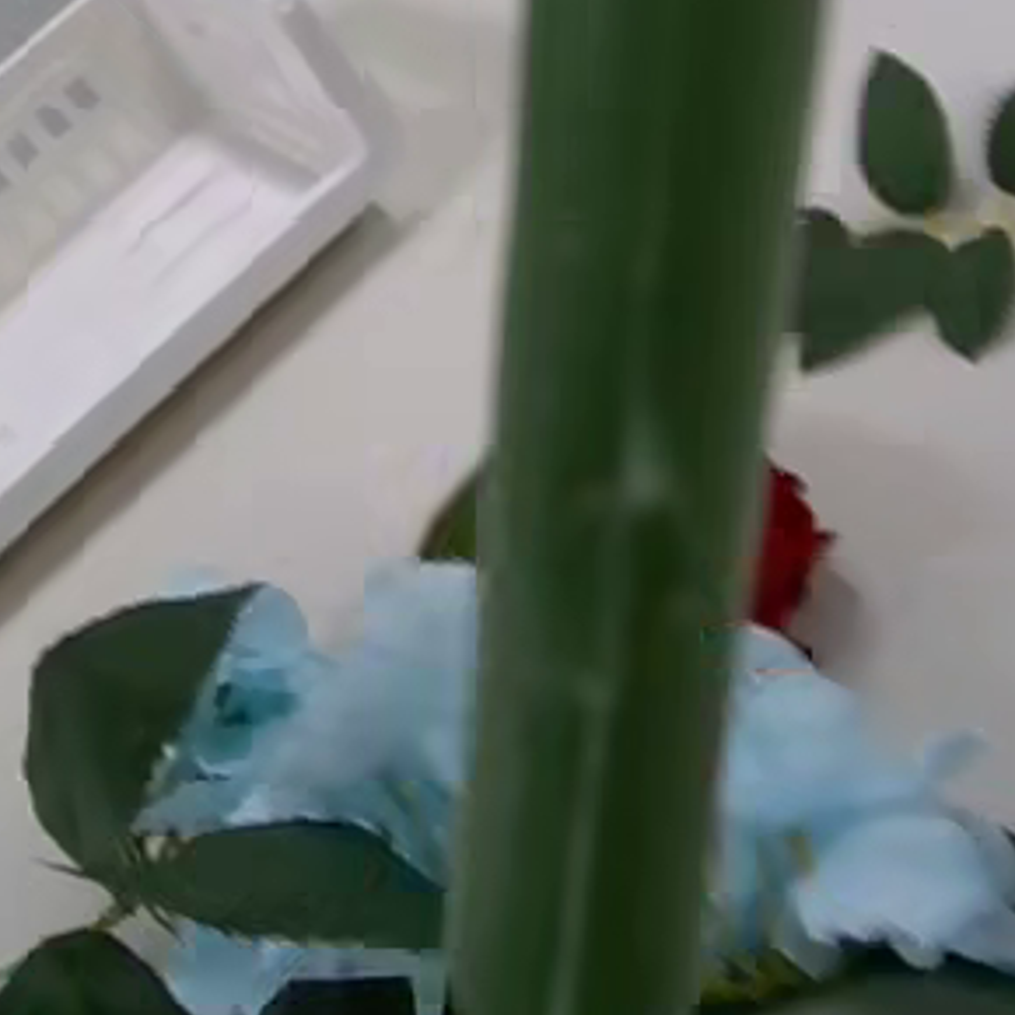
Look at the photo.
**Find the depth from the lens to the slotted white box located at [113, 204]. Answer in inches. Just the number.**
32.8

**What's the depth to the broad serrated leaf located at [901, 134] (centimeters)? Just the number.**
44.4

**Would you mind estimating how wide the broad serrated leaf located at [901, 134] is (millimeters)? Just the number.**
29

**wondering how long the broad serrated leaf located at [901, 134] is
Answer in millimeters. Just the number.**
50

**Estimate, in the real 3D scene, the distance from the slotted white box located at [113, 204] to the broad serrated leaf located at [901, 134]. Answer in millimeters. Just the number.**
514

